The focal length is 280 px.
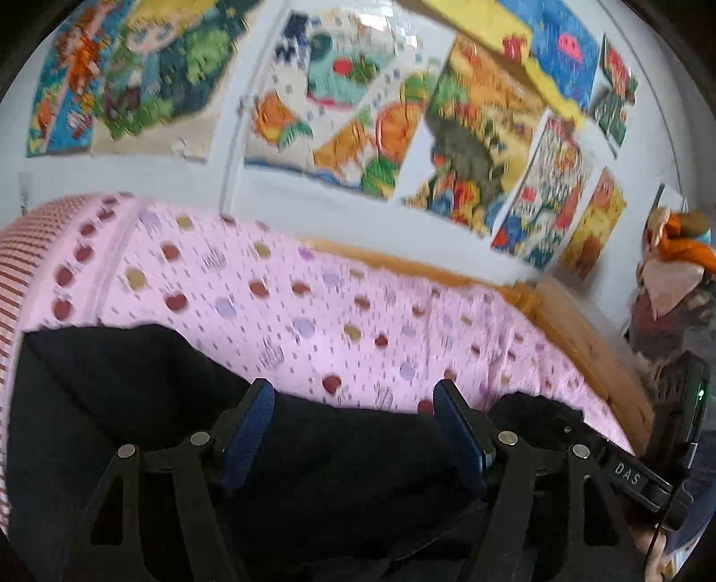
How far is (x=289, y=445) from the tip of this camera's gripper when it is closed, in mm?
65

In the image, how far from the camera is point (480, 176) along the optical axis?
1.463 feet

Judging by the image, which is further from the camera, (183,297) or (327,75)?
(327,75)

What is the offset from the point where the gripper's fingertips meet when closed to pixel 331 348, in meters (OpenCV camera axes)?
(-0.019, -0.001, 0.112)

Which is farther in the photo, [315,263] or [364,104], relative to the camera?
[364,104]

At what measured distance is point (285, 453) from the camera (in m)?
0.15

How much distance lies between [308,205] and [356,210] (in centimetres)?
8.3

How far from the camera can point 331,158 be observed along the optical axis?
386 millimetres

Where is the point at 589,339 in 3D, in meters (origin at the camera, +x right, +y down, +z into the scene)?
(0.539, 0.064, 0.459)

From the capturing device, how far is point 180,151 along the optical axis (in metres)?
0.31

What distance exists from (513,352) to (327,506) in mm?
329

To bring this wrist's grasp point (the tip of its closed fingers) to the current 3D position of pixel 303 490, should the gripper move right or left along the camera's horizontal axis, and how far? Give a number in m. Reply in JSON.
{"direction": "left", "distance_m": 0.030}

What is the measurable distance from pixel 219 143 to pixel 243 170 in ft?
0.20

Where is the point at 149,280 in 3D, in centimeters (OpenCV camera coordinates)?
(-15.9, -2.4, 17.0)

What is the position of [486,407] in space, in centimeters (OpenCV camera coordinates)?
(14.8, 10.8, 27.1)

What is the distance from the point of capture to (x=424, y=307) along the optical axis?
0.34 m

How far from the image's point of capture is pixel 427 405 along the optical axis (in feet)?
0.82

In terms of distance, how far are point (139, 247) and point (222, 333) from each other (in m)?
0.11

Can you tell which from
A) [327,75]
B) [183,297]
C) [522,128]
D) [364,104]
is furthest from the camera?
[522,128]

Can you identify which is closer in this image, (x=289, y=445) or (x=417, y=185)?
(x=289, y=445)

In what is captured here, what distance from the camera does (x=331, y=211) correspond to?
0.45 m

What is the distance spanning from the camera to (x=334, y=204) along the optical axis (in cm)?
43.9

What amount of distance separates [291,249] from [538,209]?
0.58 meters

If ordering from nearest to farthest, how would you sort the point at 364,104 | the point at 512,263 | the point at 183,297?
the point at 183,297, the point at 364,104, the point at 512,263

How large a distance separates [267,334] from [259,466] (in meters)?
0.11

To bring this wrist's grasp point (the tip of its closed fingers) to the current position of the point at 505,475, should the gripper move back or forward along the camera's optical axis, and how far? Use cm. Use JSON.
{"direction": "back", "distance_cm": 7.6}

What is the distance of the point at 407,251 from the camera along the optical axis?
0.53 m
